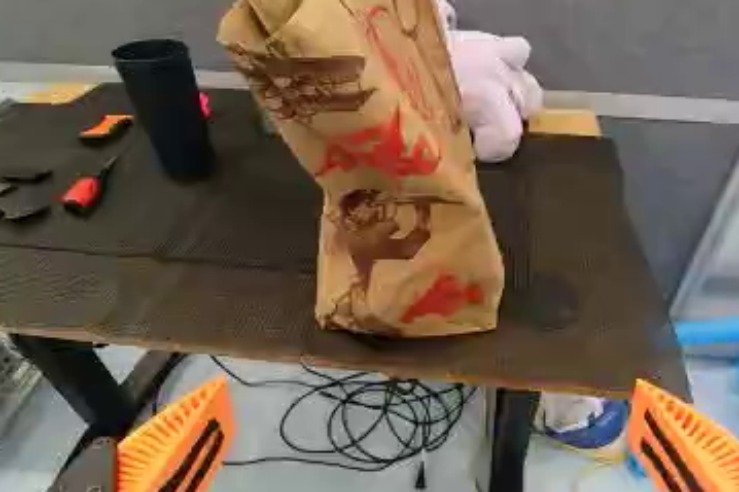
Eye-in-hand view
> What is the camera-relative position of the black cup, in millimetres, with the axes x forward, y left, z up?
(594, 339, 273)
